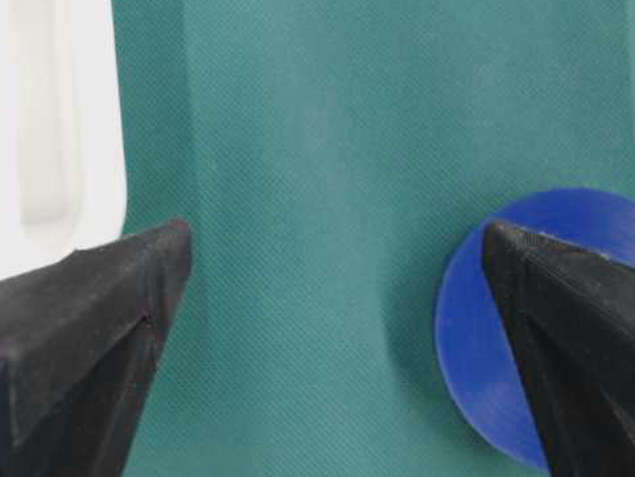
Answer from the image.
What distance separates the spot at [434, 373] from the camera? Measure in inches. 9.1
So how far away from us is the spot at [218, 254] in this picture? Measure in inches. 9.3
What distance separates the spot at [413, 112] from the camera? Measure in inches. 9.3
